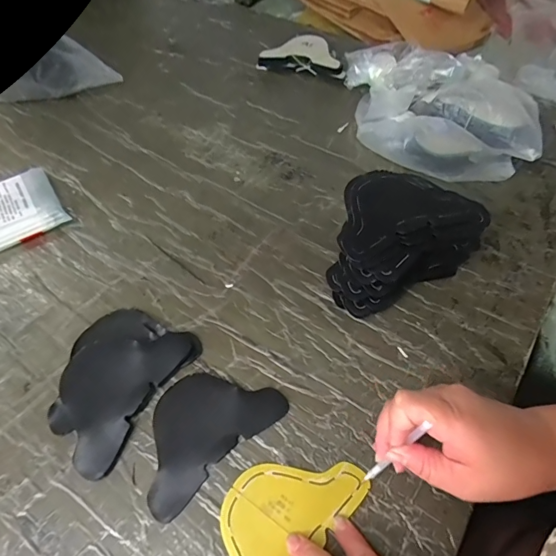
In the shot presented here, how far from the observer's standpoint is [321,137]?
58.5 cm

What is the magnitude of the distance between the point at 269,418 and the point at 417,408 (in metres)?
0.154

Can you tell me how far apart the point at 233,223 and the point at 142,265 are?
0.122 meters

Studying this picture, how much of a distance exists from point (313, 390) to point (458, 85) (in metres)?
0.438

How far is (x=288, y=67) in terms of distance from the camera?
0.667 meters

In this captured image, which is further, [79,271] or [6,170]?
[6,170]

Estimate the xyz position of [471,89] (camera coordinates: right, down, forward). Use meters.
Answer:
(0.252, -0.246, 0.524)

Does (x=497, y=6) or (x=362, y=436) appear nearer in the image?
(x=362, y=436)

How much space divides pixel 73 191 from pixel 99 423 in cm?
32.7

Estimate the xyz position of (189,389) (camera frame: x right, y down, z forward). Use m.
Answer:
(-0.086, 0.108, 0.390)

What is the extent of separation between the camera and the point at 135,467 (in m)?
0.353

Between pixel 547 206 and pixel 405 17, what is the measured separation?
459 millimetres

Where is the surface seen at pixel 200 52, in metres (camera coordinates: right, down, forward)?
(-0.137, -0.396, 0.707)

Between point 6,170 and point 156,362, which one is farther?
point 6,170

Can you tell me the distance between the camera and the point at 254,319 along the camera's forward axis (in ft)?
1.406

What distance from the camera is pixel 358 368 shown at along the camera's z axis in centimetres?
39.5

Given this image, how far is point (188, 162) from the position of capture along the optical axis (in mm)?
568

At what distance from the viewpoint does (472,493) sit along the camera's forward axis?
0.870 feet

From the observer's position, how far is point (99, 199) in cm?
53.4

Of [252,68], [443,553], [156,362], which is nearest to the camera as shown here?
[443,553]

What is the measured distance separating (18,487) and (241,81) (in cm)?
61.9

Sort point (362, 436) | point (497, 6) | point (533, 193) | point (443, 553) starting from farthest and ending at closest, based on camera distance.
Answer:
point (497, 6)
point (533, 193)
point (362, 436)
point (443, 553)

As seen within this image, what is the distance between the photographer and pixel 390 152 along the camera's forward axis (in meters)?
0.530
